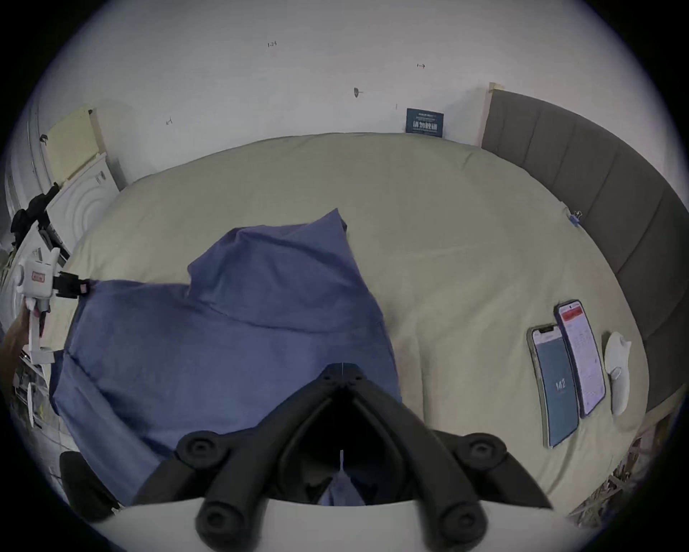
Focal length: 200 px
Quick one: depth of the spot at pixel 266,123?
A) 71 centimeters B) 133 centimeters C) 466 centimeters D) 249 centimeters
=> A) 71 centimeters
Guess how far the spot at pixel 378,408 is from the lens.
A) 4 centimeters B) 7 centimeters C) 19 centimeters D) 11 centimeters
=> B) 7 centimeters
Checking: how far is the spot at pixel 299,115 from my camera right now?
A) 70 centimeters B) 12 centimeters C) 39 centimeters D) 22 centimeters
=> A) 70 centimeters
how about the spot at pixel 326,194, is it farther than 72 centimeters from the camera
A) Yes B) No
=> B) No
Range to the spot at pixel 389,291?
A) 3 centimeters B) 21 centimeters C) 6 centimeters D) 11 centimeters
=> B) 21 centimeters
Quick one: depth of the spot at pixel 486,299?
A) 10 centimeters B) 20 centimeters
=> B) 20 centimeters
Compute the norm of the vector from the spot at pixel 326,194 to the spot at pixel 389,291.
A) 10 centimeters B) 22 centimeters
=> B) 22 centimeters
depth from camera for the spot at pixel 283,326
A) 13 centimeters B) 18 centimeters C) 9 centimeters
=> B) 18 centimeters
